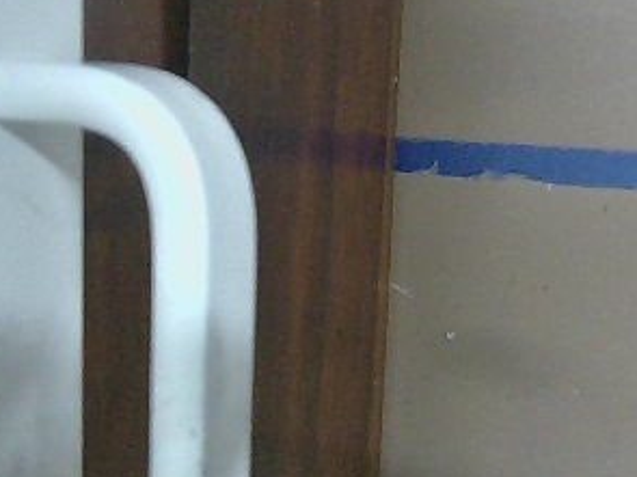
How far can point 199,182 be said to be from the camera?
4.38 inches

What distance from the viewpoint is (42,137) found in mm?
126

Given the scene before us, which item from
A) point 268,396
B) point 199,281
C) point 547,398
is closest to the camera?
point 199,281

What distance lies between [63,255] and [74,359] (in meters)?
0.015

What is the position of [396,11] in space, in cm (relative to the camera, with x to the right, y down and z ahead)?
(2.1, -6.0, 26.5)

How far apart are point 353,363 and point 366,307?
1.6 cm

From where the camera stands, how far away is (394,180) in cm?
27.6

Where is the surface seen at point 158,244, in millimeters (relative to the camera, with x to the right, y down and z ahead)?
(-18, 1, 114)

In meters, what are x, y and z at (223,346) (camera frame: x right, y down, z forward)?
(-0.011, 0.013, 0.117)

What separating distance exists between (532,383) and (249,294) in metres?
0.164

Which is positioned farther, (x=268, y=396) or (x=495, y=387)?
(x=495, y=387)

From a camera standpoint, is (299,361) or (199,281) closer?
(199,281)

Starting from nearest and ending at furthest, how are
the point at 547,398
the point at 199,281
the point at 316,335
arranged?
1. the point at 199,281
2. the point at 316,335
3. the point at 547,398

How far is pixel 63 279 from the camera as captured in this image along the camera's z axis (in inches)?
5.24

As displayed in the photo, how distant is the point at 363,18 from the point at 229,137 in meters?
0.133

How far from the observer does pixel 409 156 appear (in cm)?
27.4

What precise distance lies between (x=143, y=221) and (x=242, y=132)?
0.137 feet

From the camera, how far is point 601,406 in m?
0.262

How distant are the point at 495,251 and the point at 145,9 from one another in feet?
0.466

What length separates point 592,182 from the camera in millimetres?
255

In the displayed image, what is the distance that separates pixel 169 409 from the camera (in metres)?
0.115

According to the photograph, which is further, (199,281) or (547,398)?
(547,398)

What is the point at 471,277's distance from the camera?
271mm
